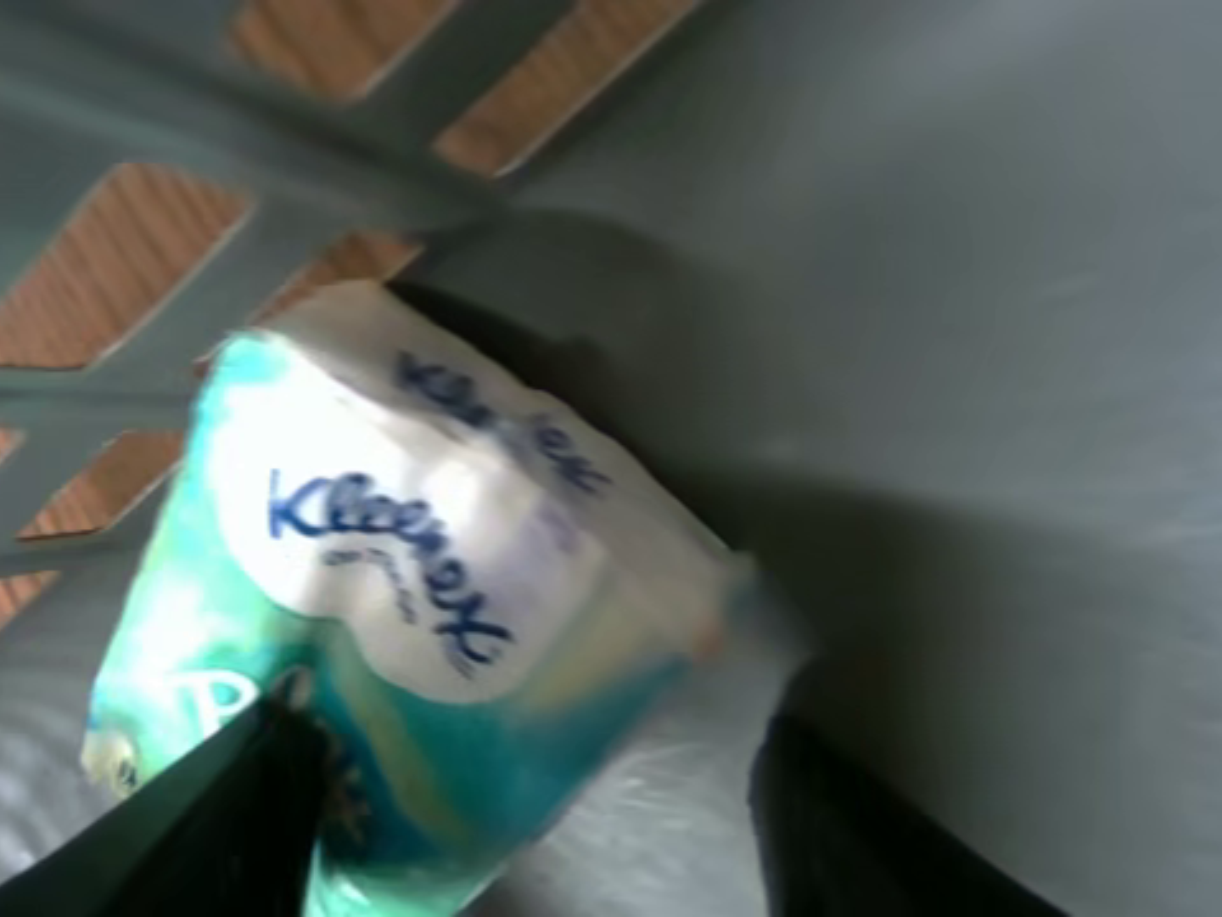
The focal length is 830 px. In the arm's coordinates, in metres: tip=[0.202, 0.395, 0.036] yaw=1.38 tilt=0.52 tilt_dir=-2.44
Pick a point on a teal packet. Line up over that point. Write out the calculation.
Teal packet: pixel (431, 569)
Where the gripper would land: (523, 753)
Error right in the image ≈ -0.002 m
Error up in the image ≈ 0.025 m
Image right, in the arm's axes = (cos(yaw), sin(yaw)) = (cos(1.38), sin(1.38)) = (0.190, 0.982)
Image up, in the arm's axes = (-sin(yaw), cos(yaw)) = (-0.982, 0.190)
Move = error right × image right + error up × image up = -0.002 × (0.190, 0.982) + 0.025 × (-0.982, 0.190) = (-0.025, 0.003) m
Target = tip + move = (0.202, 0.395) + (-0.025, 0.003) = (0.177, 0.398) m
Length of the move = √((-0.025)² + 0.003²) = 0.025 m
Lined up to begin with (within 0.02 m)? 0.025 ≥ 0.02, so no
